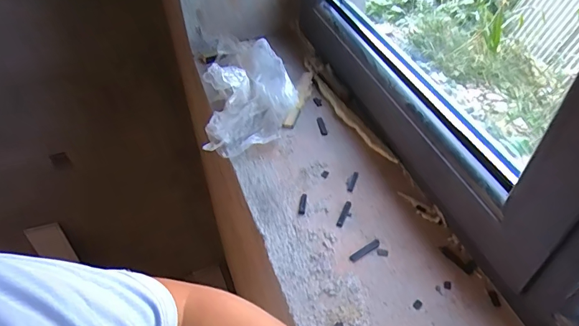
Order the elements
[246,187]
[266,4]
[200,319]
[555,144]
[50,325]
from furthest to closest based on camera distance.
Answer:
[266,4]
[246,187]
[555,144]
[200,319]
[50,325]

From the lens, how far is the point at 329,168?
0.62 metres

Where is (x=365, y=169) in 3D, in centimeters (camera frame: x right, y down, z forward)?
(11.2, 1.0, 61.5)

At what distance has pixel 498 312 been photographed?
1.518ft

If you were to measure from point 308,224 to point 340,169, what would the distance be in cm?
10.9

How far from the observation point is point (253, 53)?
722mm

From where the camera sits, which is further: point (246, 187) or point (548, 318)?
point (246, 187)

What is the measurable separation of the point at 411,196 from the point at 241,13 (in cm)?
52.9

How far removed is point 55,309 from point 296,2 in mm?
787

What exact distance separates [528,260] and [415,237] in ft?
0.50

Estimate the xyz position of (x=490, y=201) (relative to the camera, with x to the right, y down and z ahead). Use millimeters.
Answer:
(210, 41, 437)

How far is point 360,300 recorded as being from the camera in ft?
1.58

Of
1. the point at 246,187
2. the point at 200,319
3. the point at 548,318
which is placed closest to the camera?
the point at 200,319

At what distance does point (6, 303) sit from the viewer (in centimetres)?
19.9

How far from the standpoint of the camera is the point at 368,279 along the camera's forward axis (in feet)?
1.64

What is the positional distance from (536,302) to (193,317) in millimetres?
339

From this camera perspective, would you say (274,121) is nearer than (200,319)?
No

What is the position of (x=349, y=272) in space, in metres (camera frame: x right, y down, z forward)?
(0.073, 0.132, 0.506)

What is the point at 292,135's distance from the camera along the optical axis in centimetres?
67.3

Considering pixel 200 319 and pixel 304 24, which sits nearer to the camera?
pixel 200 319

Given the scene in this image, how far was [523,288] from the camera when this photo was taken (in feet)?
1.41

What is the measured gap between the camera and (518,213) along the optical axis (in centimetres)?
40.4

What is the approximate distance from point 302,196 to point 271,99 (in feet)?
0.54
